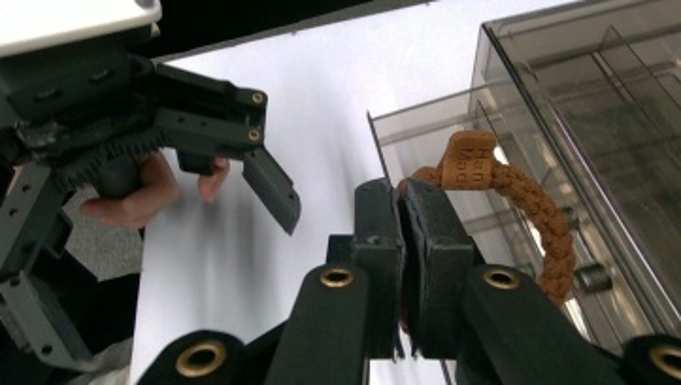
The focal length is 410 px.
Input: Range to the spot at pixel 402,127?
Options: 49.7 cm | 6.0 cm | 12.1 cm | 24.6 cm
Output: 24.6 cm
Input: Range to the spot at pixel 329,0?
Options: 106.4 cm | 59.9 cm | 189.2 cm | 33.7 cm
Output: 106.4 cm
Input: Range to the spot at pixel 204,65?
Options: 37.1 cm | 64.5 cm
Output: 37.1 cm
Input: Range to the spot at pixel 33,368?
Options: 34.4 cm | 21.1 cm
Output: 34.4 cm
Input: Range to the spot at pixel 219,233?
Options: 51.1 cm | 28.8 cm
Output: 28.8 cm
Input: Range to the spot at pixel 489,216?
Options: 76.4 cm | 44.7 cm | 26.1 cm
Output: 26.1 cm
Input: camera to the spot at pixel 102,87 distance pls
Options: 9.6 cm | 5.4 cm | 17.3 cm | 3.0 cm
Output: 17.3 cm
